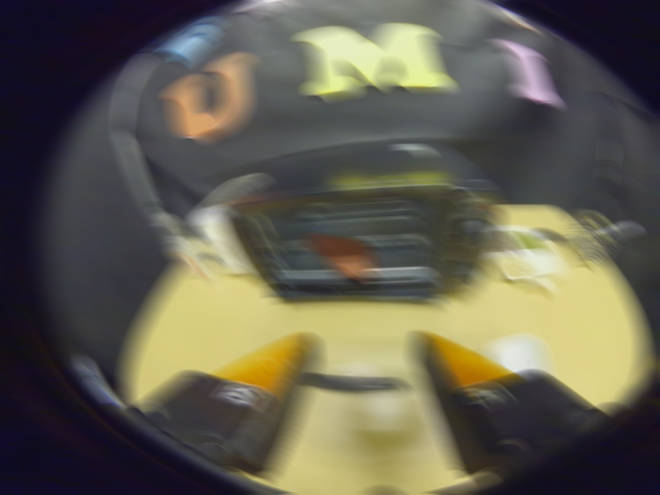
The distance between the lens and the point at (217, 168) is 59.0 centimeters.
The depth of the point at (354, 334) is 28.8 centimeters.
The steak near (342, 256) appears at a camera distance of 32.9 centimeters.
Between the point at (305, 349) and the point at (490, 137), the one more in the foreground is the point at (305, 349).
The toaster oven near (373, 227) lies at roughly 42.4 centimeters from the camera.
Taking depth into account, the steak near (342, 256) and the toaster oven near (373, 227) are 12.9 centimeters apart.
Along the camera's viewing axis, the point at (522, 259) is 28.6 centimeters out.
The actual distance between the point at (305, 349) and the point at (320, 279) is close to 21.7 centimeters.
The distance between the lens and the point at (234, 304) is 39.2 centimeters.
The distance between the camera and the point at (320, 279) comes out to 34.4 centimeters.
